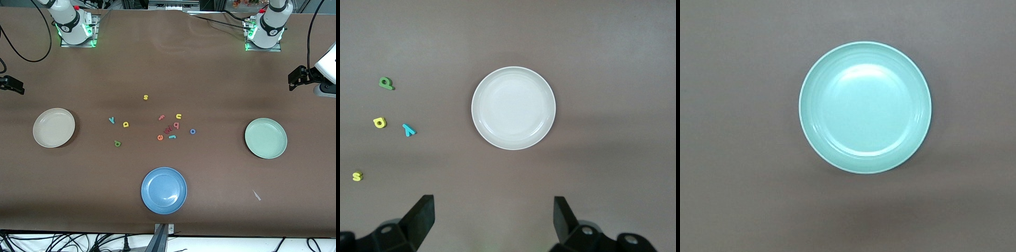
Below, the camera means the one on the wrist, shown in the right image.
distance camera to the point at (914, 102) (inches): 21.2
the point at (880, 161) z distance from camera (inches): 21.6
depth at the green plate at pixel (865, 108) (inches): 21.8
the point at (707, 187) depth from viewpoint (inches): 24.0
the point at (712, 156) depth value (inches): 23.7
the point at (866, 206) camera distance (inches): 22.8
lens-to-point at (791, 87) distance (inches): 22.4
